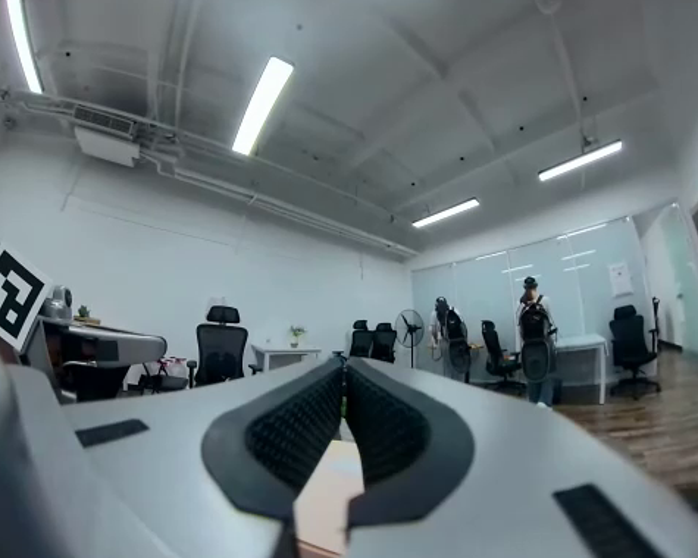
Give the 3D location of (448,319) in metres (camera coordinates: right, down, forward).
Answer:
(1.378, 0.579, 2.945)

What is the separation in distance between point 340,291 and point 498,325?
287.9cm

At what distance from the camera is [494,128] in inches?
96.29

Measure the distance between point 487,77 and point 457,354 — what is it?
139.82 inches

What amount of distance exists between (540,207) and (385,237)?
3.106 meters

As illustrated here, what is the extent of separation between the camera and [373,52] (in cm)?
163.0

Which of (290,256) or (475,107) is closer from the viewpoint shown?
(475,107)

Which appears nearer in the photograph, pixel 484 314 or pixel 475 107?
pixel 475 107

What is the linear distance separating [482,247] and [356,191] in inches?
105.90

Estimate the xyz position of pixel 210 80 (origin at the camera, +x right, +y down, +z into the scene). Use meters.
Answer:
(-1.643, -2.295, 1.722)

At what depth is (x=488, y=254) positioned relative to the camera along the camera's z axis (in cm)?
374.1

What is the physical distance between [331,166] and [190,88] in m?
2.481

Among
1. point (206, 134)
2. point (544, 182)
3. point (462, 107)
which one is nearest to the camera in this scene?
point (462, 107)

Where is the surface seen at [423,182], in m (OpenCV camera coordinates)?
(1.426, -1.784, 3.805)

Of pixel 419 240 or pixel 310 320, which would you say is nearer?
pixel 310 320

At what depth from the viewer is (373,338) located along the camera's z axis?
417.3 cm

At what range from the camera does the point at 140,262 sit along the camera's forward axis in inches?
87.65

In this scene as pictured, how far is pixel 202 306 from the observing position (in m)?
2.660

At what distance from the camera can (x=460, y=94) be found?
2.041 meters

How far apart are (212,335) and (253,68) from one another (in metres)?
2.914

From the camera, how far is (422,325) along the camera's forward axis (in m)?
4.379

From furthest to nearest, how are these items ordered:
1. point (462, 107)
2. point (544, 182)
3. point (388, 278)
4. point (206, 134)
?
point (388, 278) → point (544, 182) → point (206, 134) → point (462, 107)

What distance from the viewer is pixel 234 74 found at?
171.4 cm
